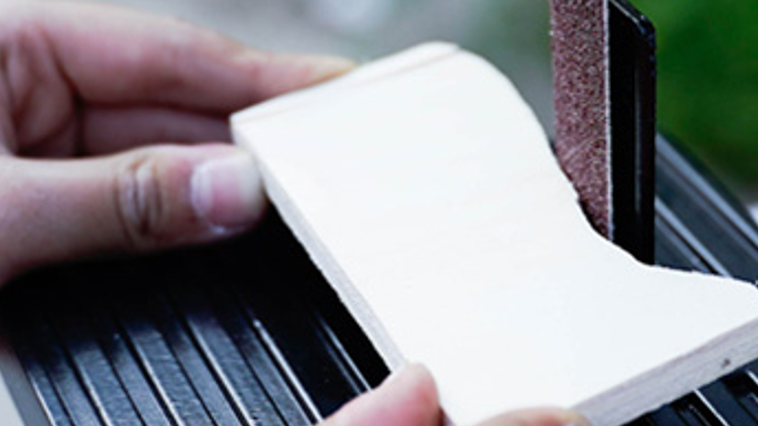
Looking at the spot at column 113, row 78 and the shaped wooden piece at column 483, row 248, the one further back is the spot at column 113, row 78.
The range from the camera to the spot at column 236, row 305 is 642 mm.
As far as I can tell, the spot at column 47, row 316 is 644 mm from the camera.
The distance separating the shaped wooden piece at column 483, row 248 and the spot at column 113, row 78 is roughly 167 mm.
Looking through the camera, the spot at column 461, row 98 is about 658 mm away.
The vector from the spot at column 236, row 305 to the spot at column 461, row 98 has a length of 69 mm.
